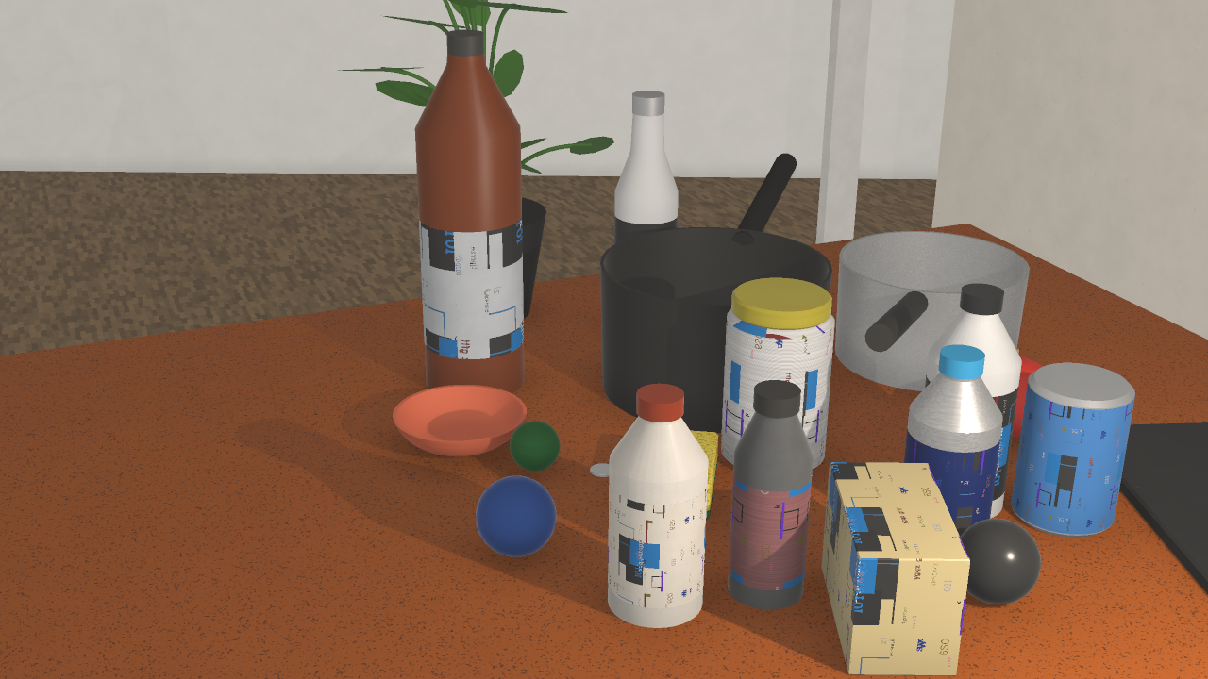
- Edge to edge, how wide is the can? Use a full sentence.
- Width-wise, the can comes in at 2.9 inches.
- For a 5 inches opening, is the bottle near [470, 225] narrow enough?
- Yes.
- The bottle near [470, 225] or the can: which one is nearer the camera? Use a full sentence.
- Of the two, the bottle near [470, 225] and the can, the one nearest the camera is the can.
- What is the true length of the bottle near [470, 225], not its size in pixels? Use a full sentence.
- The estimated length of the bottle near [470, 225] is 11.8 inches.
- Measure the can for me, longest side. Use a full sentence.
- The actual length of the can is close to 5.0 inches.
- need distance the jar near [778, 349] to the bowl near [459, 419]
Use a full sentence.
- The distance of the jar near [778, 349] from the bowl near [459, 419] is about 11.4 inches.
